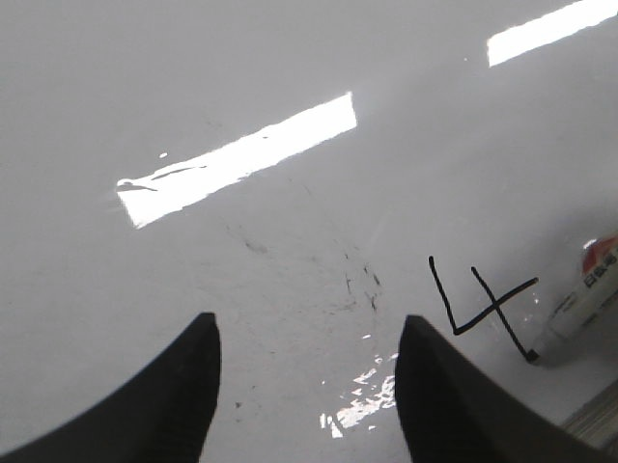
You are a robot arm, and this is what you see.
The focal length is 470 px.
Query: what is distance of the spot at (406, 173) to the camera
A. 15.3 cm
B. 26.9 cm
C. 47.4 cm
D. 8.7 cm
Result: B.
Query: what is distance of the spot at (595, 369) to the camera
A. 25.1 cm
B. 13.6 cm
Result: A.
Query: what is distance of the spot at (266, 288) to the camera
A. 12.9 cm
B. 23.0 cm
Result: B.
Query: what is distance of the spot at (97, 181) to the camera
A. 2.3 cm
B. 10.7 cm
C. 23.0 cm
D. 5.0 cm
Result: C.
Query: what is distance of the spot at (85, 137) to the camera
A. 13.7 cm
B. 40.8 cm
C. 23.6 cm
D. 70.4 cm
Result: C.
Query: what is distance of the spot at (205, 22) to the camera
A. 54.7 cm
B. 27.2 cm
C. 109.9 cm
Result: B.
